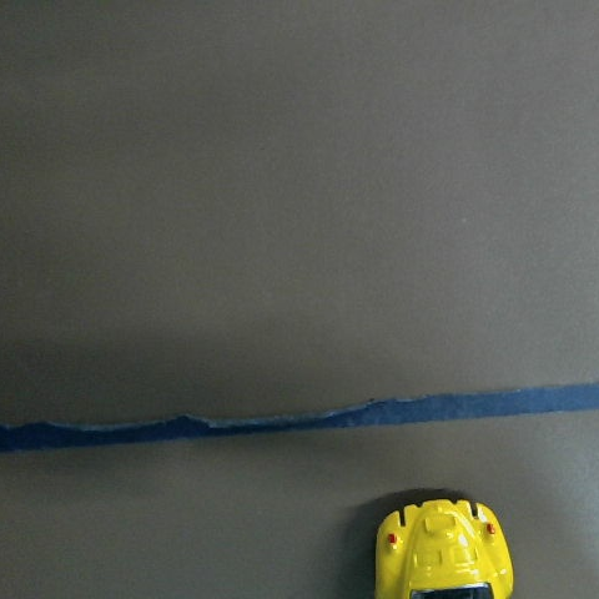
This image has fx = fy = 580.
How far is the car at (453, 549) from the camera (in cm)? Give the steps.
True size ≈ 4.4 cm
Opposite edges: (376, 549), (509, 549)
Size in the image = 509 - 376 = 133 px
Depth = focal length · true size / size in the image = 580 · 4.4 / 133 = 19.2 cm
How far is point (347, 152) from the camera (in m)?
0.177
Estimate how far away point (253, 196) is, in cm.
17.8
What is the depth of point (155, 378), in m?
0.190
